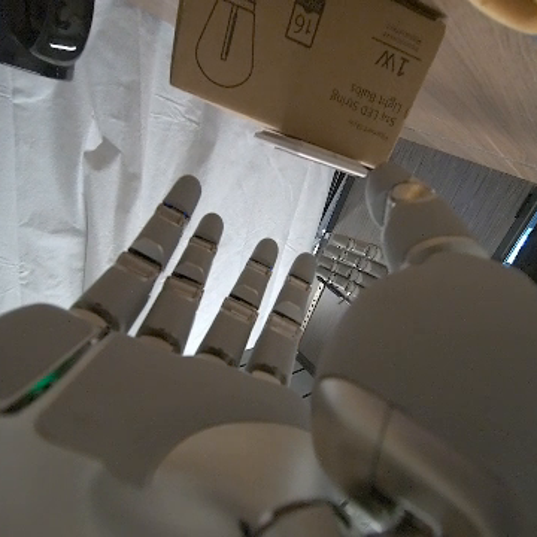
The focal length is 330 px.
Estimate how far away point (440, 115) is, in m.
0.449
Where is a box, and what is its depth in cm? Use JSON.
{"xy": [308, 67], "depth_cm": 20.1}
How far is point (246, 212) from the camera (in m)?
0.975
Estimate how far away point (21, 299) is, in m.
0.685
